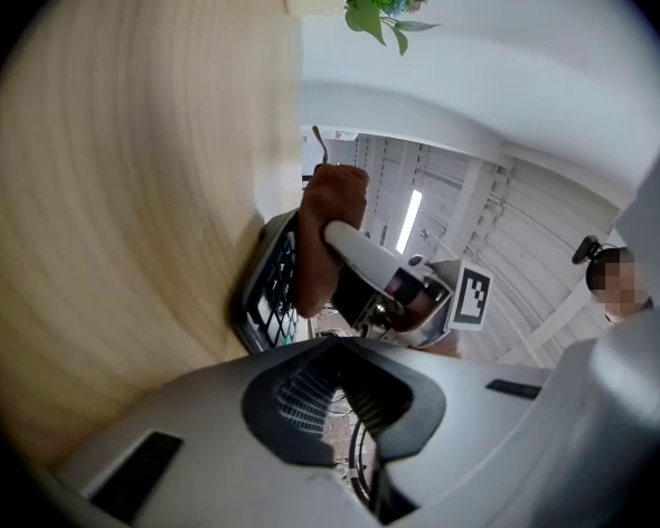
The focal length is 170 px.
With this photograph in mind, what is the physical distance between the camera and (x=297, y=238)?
151 mm

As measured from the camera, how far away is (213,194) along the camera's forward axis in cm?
6.7

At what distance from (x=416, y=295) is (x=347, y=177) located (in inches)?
5.00

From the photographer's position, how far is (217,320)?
2.81 inches

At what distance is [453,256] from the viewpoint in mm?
1897

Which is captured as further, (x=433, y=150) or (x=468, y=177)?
(x=433, y=150)

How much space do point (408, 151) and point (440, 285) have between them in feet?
12.536

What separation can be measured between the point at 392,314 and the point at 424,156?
371.9cm

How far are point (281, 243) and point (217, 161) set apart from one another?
2.82 inches

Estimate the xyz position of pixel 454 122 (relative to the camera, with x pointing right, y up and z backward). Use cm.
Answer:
(96.2, 108.5, -85.7)

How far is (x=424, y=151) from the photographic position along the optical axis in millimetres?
2597

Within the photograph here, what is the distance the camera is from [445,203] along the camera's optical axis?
233.6 centimetres

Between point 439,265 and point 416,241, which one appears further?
point 416,241

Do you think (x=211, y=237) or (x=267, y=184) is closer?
(x=211, y=237)

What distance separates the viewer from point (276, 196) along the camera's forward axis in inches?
8.24

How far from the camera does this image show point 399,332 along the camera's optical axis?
0.142 meters

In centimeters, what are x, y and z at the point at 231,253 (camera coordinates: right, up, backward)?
(-5.6, 0.6, -8.8)

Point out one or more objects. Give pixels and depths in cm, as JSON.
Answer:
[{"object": "cloth", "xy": [319, 267], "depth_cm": 15.2}, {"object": "black calculator", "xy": [265, 298], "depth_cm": 10.3}]
